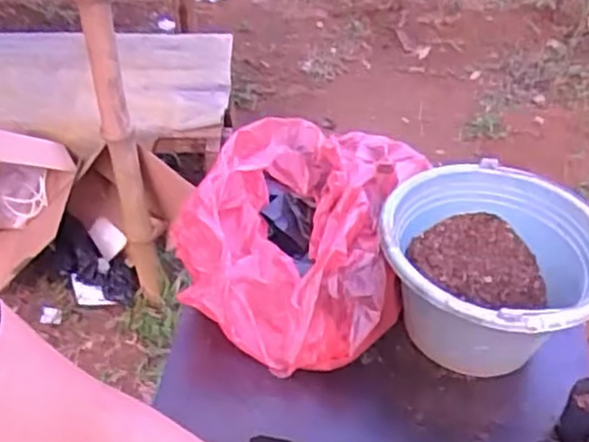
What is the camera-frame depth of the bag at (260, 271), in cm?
90.9
